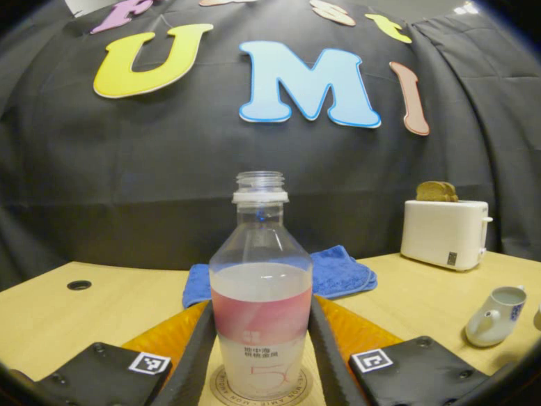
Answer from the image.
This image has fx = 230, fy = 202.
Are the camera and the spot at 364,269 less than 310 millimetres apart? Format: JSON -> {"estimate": false}
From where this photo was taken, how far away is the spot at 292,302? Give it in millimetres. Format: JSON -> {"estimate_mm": 107}
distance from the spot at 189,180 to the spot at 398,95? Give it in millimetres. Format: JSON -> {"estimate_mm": 714}
